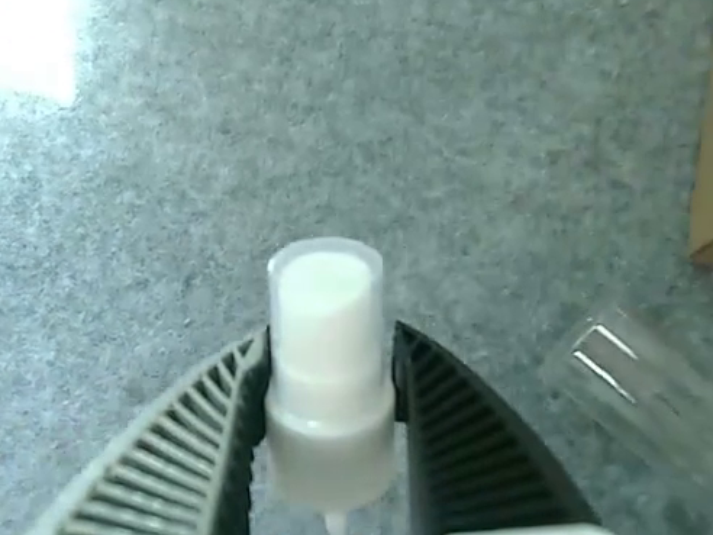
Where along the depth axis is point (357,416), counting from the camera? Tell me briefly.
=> Its depth is about 119 millimetres.
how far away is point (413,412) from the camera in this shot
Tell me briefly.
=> Maybe 110 millimetres.
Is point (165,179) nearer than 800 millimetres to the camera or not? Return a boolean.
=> True
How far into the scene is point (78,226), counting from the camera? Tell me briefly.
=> About 317 millimetres from the camera.
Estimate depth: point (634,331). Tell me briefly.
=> The camera is 276 millimetres from point (634,331).
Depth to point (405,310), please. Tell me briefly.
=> The depth is 287 millimetres.
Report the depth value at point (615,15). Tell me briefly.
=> Its depth is about 330 millimetres.
